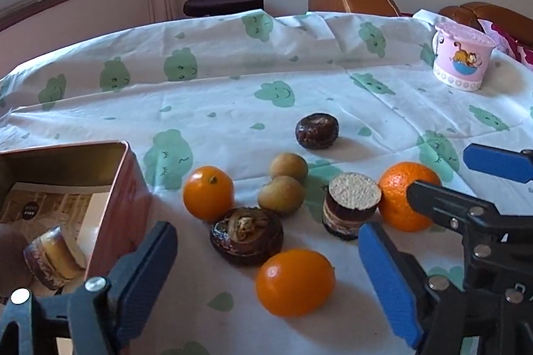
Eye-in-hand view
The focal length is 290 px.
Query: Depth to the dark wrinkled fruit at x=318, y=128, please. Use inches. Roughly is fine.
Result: roughly 9in
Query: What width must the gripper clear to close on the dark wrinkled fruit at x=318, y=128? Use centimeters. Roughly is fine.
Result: roughly 4cm
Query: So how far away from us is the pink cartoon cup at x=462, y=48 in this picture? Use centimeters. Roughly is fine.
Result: roughly 32cm
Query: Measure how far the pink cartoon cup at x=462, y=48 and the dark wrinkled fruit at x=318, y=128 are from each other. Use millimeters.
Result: roughly 279mm
